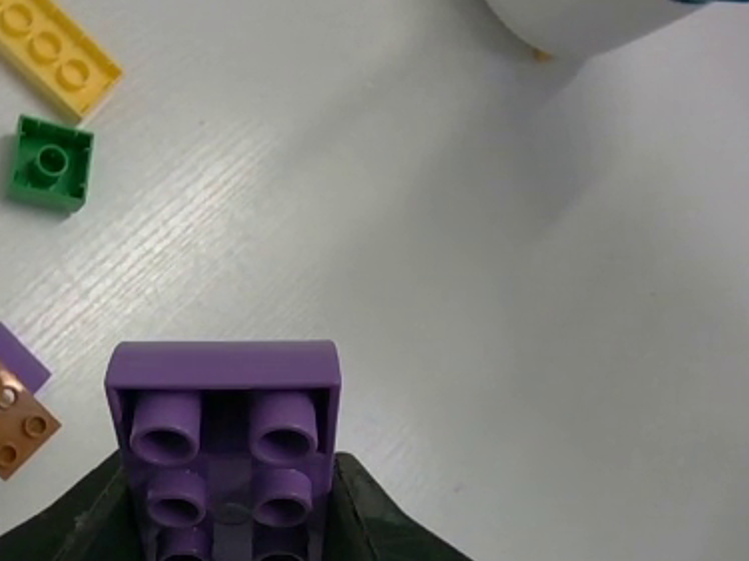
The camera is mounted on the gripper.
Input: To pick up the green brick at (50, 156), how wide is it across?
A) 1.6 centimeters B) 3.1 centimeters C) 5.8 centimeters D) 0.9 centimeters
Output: B) 3.1 centimeters
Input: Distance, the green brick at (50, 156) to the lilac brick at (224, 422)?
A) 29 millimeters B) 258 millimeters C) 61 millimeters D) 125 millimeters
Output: B) 258 millimeters
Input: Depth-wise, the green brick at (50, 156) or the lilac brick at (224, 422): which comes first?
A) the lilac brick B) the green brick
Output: A) the lilac brick
